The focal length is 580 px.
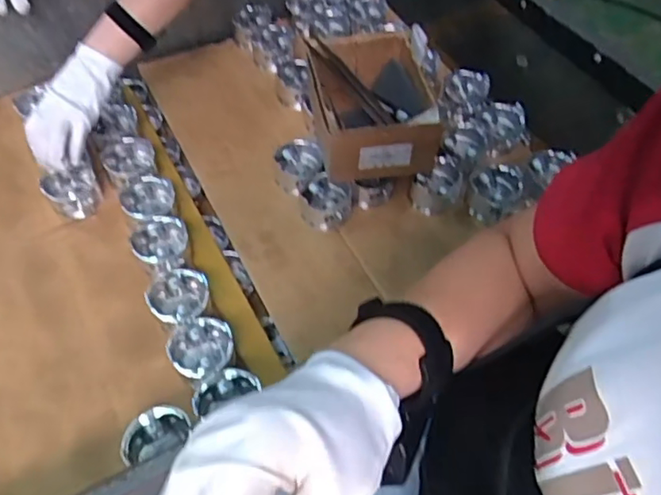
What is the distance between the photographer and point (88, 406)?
65.4cm

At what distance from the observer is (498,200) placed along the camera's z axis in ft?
2.592

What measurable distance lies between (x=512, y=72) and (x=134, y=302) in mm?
1522

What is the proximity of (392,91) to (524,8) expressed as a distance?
21.1 cm

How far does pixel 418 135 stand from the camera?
2.400 ft

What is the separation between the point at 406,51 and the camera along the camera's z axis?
0.822 metres

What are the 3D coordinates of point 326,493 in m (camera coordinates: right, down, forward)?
(-0.002, 0.106, 0.248)

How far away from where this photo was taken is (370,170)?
2.539 feet

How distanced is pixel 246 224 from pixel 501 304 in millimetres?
484

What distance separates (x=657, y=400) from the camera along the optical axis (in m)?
0.245

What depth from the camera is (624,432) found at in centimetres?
25.8

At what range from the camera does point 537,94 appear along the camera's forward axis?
1885 millimetres

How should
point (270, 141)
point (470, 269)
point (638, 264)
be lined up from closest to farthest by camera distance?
point (638, 264)
point (470, 269)
point (270, 141)

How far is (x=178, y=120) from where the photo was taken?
35.71 inches

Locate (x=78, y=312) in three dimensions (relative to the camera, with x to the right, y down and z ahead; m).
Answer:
(-0.322, 0.082, 0.722)

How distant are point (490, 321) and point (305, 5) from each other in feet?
2.721

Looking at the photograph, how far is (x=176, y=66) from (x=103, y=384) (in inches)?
21.35

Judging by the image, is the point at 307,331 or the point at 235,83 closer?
the point at 307,331

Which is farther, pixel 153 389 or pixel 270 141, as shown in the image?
pixel 270 141

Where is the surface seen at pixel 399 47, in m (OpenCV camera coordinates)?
(0.098, -0.288, 0.827)

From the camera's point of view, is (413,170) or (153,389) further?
(413,170)

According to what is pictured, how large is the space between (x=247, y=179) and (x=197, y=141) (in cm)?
11.3

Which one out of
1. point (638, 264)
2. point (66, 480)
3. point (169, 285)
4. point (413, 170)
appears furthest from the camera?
point (413, 170)
